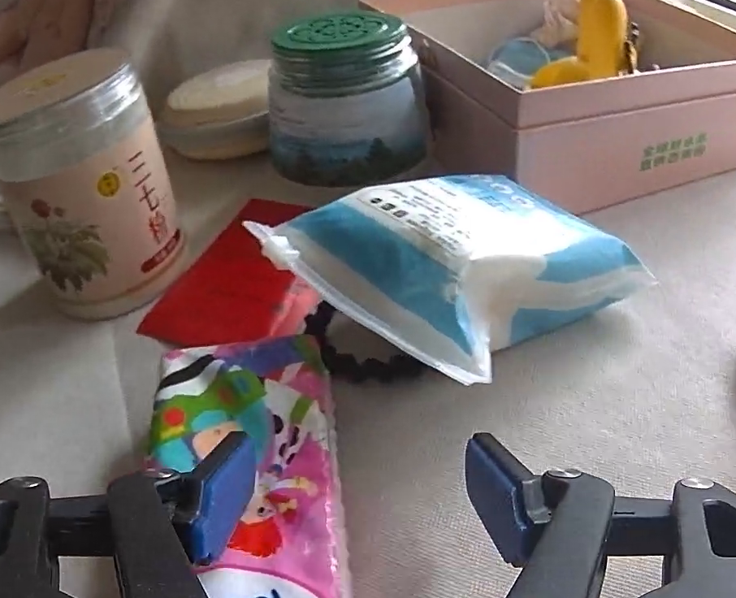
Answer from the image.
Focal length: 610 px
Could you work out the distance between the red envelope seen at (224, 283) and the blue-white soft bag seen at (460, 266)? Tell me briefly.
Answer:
~12.2 centimetres
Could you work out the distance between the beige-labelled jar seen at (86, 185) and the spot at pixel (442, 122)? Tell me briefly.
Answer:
~17.6 centimetres
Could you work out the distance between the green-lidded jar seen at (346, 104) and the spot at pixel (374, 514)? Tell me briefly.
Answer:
~17.4 centimetres
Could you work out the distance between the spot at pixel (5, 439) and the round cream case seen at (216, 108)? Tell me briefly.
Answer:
~20.6 centimetres
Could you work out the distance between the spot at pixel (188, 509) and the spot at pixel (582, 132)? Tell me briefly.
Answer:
~22.5 centimetres
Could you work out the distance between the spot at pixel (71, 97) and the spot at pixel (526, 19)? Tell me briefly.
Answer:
~34.2 centimetres
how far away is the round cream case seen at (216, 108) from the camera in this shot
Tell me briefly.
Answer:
Maybe 31.9 centimetres.
